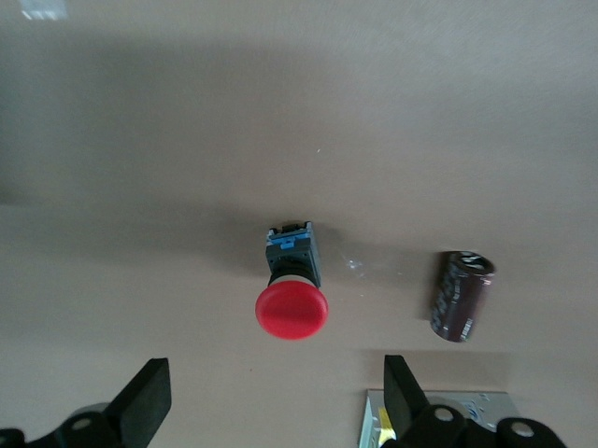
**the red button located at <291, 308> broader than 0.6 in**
Yes.

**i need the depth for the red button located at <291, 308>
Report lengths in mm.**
About 190 mm.

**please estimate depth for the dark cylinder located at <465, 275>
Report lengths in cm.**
About 24.3 cm.

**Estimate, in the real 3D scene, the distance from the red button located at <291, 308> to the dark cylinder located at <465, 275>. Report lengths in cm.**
About 12.8 cm.

